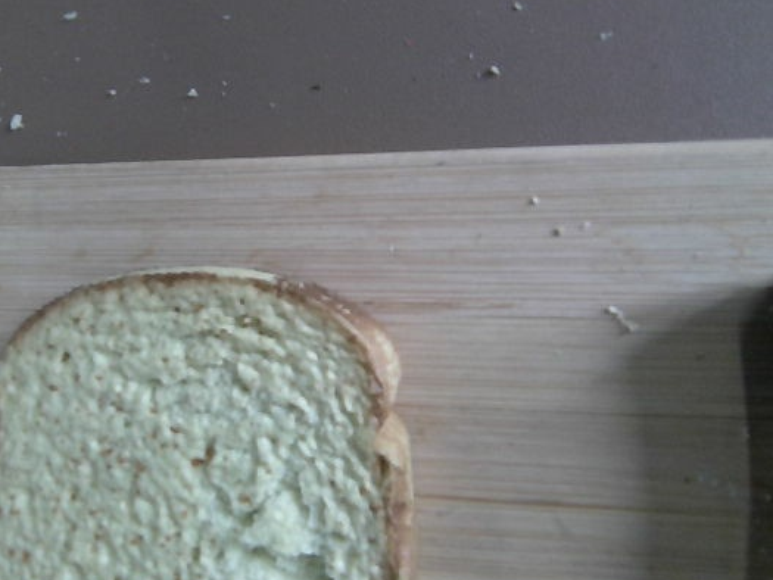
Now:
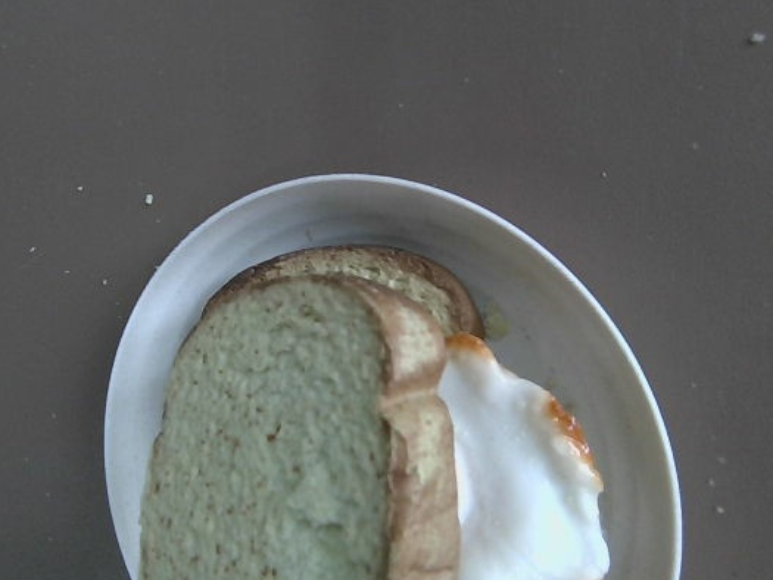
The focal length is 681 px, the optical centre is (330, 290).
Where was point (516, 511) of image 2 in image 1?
out of view
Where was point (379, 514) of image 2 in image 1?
moved
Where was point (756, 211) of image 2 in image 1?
out of view
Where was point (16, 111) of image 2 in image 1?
out of view
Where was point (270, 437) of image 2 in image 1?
moved
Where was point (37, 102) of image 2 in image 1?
out of view
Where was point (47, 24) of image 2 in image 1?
out of view
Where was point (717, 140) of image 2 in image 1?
out of view
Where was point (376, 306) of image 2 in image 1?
moved
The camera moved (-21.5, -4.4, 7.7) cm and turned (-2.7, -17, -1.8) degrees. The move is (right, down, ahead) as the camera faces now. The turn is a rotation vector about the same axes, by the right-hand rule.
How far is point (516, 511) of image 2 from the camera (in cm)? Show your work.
In image 1: out of view, so can't triangulate
Depth: about 19.0 cm
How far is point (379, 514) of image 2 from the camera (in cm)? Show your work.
In image 1: it moved, so can't triangulate
Depth: about 13.1 cm
